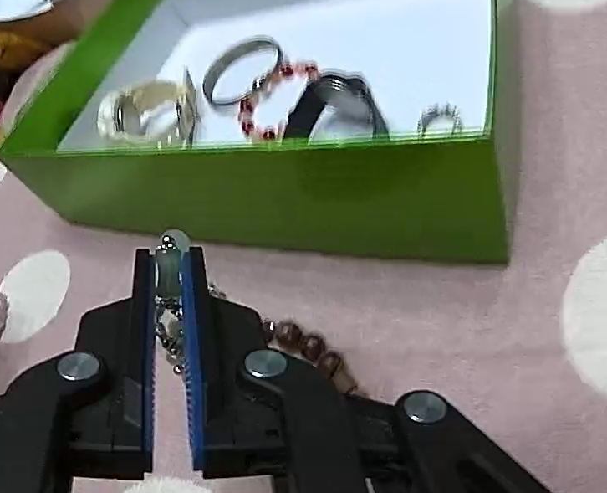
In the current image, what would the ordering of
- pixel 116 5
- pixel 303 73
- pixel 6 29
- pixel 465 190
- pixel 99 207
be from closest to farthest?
pixel 465 190 < pixel 99 207 < pixel 303 73 < pixel 116 5 < pixel 6 29

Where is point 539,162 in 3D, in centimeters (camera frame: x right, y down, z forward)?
(10.5, -3.0, 20.7)

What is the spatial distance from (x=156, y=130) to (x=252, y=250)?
13.3cm

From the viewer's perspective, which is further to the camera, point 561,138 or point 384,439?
point 561,138

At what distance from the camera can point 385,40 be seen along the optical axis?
28.8cm

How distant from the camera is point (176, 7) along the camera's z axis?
1.240 feet

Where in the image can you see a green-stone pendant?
(170, 254)

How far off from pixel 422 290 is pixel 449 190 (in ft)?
0.178

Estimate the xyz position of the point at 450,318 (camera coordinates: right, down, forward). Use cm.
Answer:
(5.6, 2.9, 19.1)

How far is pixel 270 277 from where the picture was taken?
23.4 cm

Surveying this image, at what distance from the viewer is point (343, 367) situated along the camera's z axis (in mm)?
196

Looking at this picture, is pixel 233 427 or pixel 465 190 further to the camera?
pixel 465 190

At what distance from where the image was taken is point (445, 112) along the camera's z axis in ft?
0.779

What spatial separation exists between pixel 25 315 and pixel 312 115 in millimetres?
208

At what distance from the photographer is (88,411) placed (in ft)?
0.239

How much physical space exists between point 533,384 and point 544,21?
0.622 feet

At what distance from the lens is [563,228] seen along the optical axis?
18.8 cm

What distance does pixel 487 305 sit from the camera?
0.187 m
